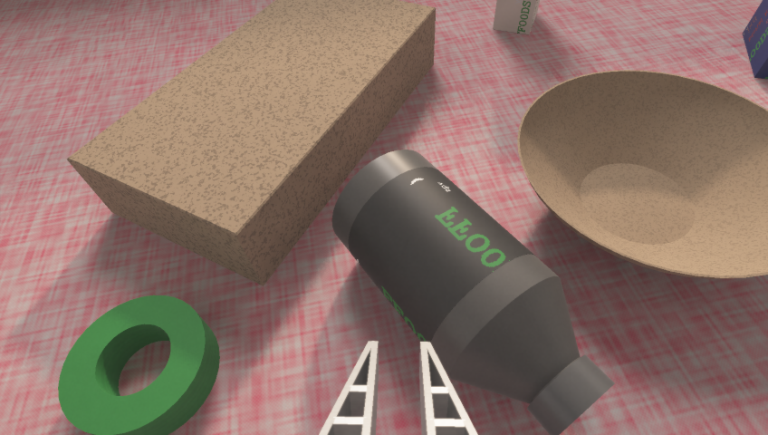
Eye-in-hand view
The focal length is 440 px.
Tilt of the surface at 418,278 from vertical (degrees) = 45
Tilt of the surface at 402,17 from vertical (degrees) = 90
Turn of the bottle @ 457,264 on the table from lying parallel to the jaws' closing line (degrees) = 53
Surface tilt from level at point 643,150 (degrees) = 34
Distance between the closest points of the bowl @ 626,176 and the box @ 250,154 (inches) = 4
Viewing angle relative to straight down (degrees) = 38
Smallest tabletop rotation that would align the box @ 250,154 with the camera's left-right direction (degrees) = 62
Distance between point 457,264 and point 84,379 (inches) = 7
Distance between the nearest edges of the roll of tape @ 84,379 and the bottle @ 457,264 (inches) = 3
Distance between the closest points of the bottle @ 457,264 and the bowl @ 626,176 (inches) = 1
